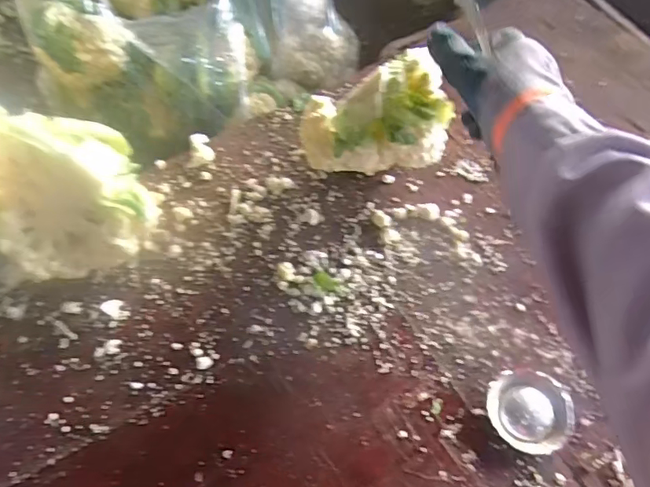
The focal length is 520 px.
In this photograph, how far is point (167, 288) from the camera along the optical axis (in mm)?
521

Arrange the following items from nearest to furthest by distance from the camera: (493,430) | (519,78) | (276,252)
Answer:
(519,78), (493,430), (276,252)

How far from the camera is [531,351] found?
0.458 m

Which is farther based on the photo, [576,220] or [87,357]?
[87,357]

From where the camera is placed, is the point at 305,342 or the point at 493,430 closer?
the point at 493,430

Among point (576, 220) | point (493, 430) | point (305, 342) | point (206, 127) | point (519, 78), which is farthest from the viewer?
point (206, 127)

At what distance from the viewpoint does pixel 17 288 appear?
538 mm

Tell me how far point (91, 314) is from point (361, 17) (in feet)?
2.904

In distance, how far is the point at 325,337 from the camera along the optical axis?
0.483 metres

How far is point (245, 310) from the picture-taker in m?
0.505

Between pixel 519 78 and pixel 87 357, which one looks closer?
pixel 519 78

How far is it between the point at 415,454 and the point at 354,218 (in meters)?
0.238

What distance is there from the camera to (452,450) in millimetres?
426

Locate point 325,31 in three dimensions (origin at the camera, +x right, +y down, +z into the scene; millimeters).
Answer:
(2, -313, 768)

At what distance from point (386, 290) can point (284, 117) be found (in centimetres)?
25.9

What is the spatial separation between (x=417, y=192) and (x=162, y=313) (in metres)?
0.288

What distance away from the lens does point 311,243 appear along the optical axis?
537mm

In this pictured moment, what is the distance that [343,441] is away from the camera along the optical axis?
1.434 ft

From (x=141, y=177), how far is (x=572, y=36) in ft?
1.884

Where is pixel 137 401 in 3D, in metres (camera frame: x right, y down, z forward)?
(-0.165, 0.140, 0.469)

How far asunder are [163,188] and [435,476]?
401mm

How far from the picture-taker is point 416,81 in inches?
19.37

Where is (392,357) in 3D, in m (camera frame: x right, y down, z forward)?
(0.062, 0.104, 0.469)
